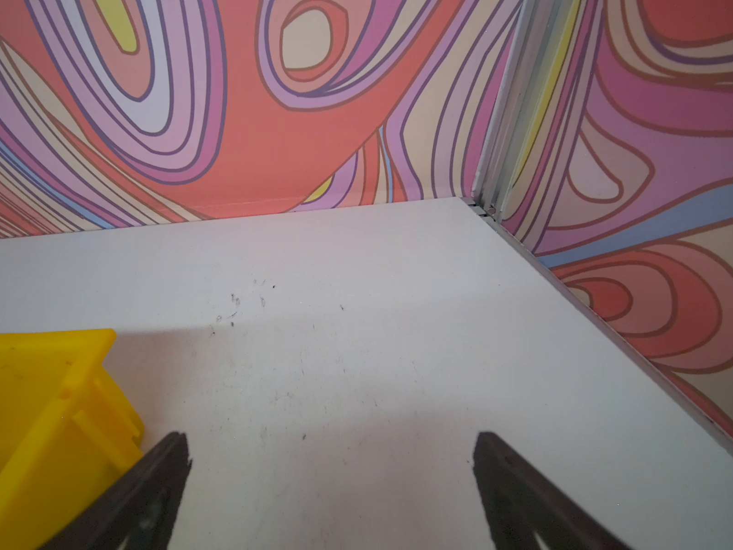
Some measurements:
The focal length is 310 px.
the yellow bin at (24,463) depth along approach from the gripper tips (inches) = 0.4
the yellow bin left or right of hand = left
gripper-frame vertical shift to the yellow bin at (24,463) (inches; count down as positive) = 0.8
